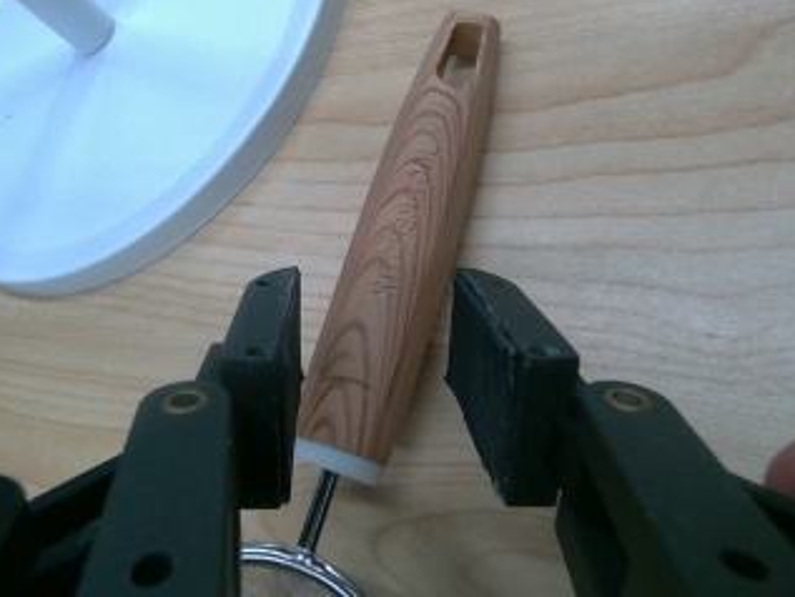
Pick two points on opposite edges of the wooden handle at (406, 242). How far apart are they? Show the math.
Real span ≈ 2.3 cm
Edges: (356, 226), (452, 257)
Span in the image = sqrt((452 - 356)^2 + (257 - 226)^2) = 101 px
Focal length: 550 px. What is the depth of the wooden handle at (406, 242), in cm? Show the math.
Distance = focal length * real span / span in the image = 550 * 2.3 / 101 = 12.5 cm
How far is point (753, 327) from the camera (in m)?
0.11
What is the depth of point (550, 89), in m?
0.14
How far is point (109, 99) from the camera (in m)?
0.20
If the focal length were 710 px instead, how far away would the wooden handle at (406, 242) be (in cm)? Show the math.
Distance = focal length * real span / span in the image = 710 * 2.3 / 101 = 16.2 cm
